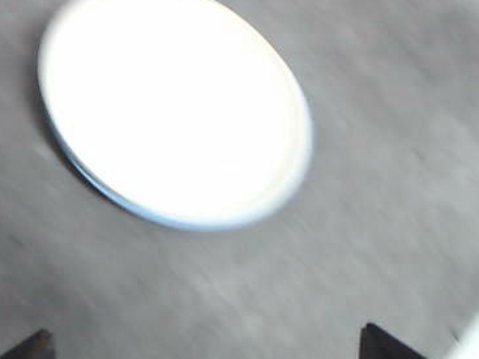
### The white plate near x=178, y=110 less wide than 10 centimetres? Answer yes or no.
No

